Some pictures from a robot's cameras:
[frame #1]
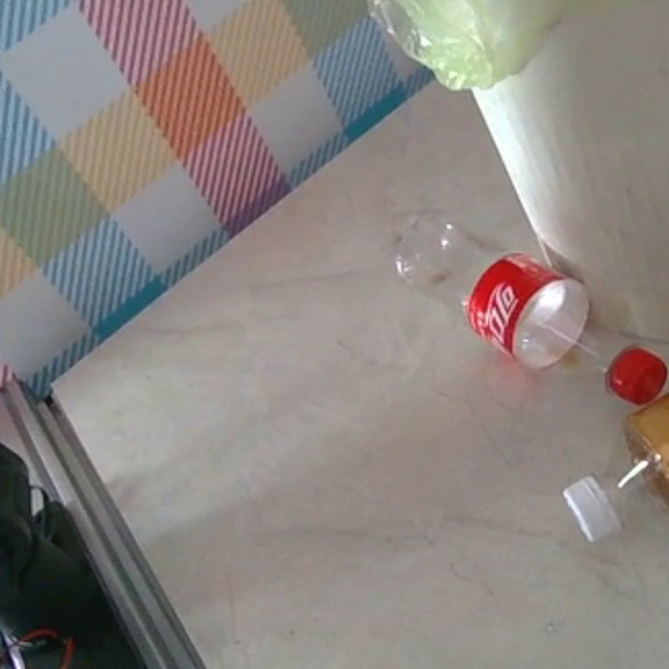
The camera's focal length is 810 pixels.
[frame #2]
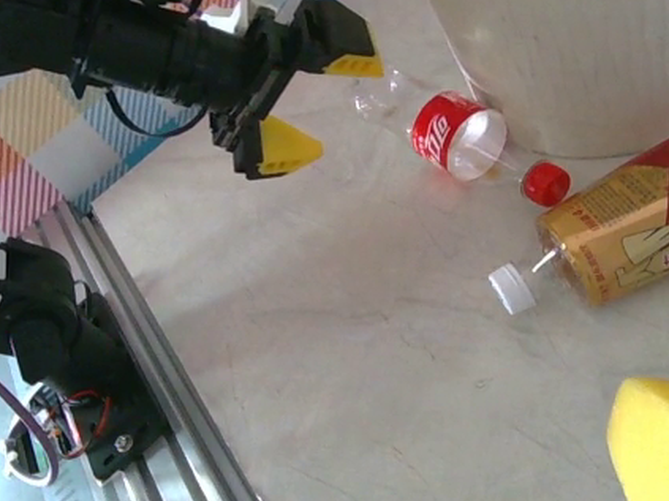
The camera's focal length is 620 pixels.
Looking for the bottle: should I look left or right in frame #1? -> right
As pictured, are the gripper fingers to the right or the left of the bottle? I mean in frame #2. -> left
